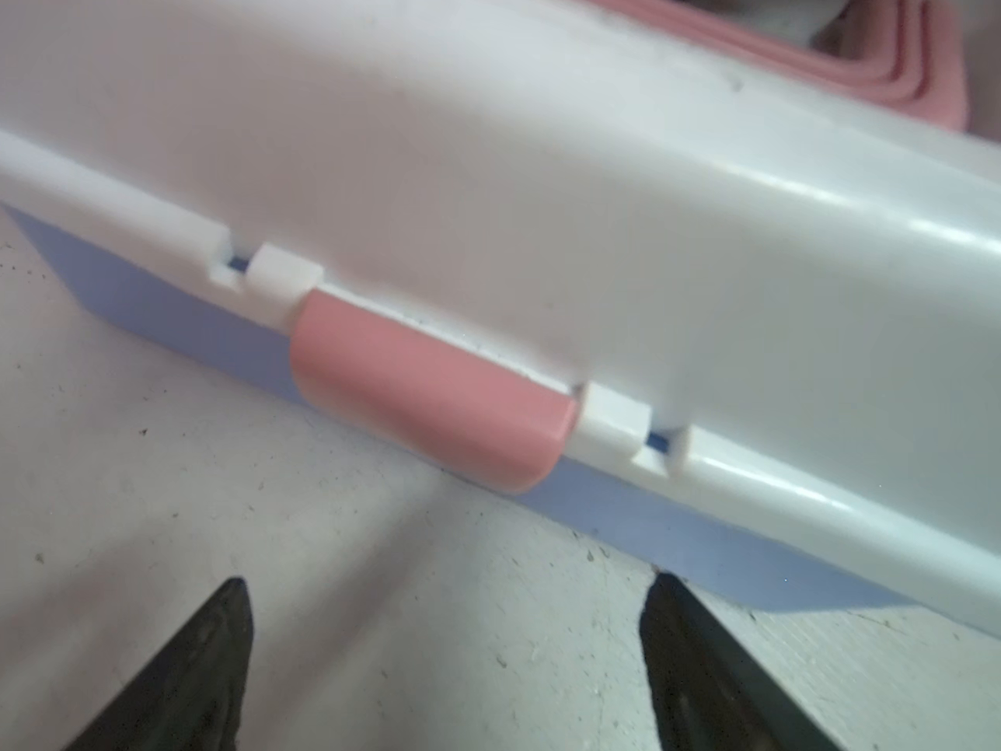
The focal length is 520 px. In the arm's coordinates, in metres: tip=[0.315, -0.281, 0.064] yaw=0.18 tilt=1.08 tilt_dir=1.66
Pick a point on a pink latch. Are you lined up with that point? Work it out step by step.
Pink latch: at (430, 404)
Going straight down, the gripper lands at: (408, 644)
Gap right in the image ≈ -0.007 m (measured in the arm's xy plane; from this camera angle, the point appears right of the landing spot)
Gap up in the image ≈ 0.024 m
Image right, in the arm's axes = (cos(yaw), sin(yaw)) = (cos(0.18), sin(0.18)) = (0.984, 0.179)
Image up, in the arm's axes = (-sin(yaw), cos(yaw)) = (-0.179, 0.984)
Move = gap right · image right + gap up · image up = -0.007 · (0.984, 0.179) + 0.024 · (-0.179, 0.984) = (-0.011, 0.022) m
Goal = tip + move = (0.315, -0.281) + (-0.011, 0.022) = (0.304, -0.259) m
Distance to move = √((-0.011)² + 0.022²) = 0.025 m
Lined up (within 0.02 m)? 0.025 ≥ 0.02, so no
